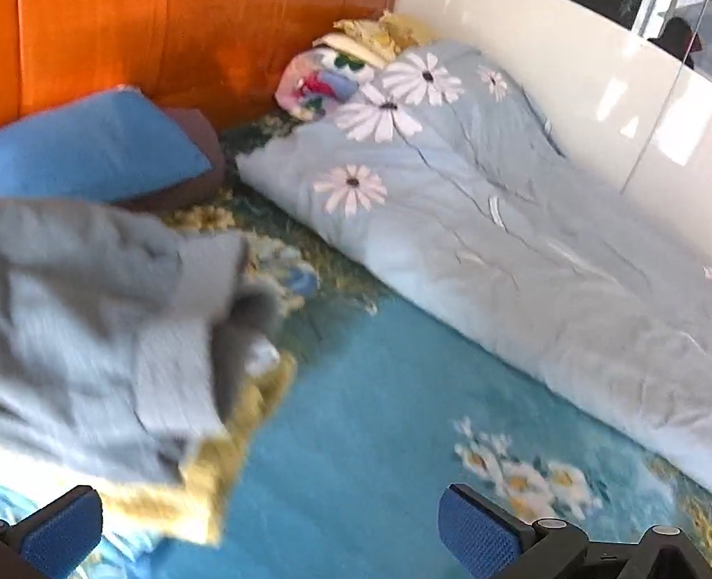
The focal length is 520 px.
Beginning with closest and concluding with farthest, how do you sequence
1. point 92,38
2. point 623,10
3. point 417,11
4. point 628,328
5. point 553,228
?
point 92,38 < point 628,328 < point 553,228 < point 623,10 < point 417,11

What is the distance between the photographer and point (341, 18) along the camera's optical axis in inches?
51.53

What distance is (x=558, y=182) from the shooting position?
4.349 feet

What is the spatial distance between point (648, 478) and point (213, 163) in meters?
0.830

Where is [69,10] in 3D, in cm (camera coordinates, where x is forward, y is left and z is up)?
(59.4, 38.2, 41.9)

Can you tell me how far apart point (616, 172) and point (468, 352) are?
1301mm

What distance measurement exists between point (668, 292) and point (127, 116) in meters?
1.126

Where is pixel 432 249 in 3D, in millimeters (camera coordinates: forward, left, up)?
(830, -122, 65)

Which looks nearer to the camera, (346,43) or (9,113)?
(9,113)

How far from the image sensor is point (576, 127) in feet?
5.494

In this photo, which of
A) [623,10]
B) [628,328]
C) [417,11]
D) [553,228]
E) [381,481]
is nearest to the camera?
[381,481]

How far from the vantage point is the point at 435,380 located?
0.679 m

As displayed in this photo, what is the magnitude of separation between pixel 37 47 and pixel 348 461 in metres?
0.681

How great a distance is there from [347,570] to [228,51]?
0.938 metres

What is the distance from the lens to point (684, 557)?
0.244 ft

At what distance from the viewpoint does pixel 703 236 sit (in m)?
1.570

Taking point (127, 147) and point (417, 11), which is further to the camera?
point (417, 11)

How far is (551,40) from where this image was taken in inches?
62.87

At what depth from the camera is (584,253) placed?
3.371ft

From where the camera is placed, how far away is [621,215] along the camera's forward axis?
1.298m

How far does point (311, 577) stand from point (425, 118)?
919 millimetres

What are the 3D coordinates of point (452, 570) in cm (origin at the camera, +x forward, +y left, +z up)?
(47.1, -10.6, -27.7)

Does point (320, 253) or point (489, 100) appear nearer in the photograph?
point (320, 253)
